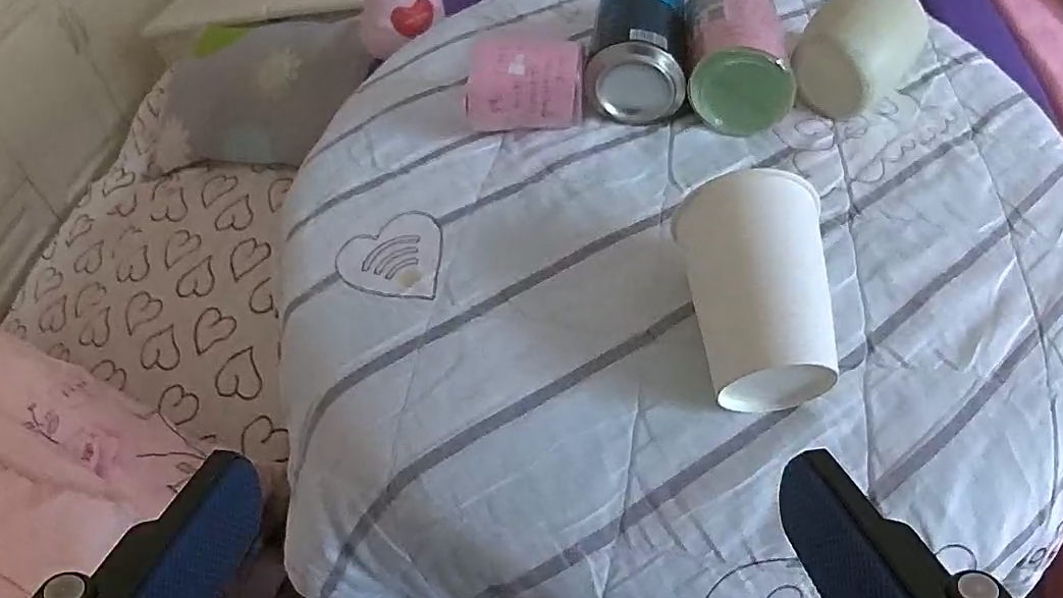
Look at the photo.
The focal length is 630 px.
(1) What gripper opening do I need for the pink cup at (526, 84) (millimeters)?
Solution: 68mm
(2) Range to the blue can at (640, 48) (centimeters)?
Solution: 35cm
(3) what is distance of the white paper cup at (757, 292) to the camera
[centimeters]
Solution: 24cm
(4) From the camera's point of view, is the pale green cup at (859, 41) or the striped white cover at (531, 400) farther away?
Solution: the pale green cup
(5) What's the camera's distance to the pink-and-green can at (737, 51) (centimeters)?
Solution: 33cm
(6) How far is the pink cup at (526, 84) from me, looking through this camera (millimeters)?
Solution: 361mm
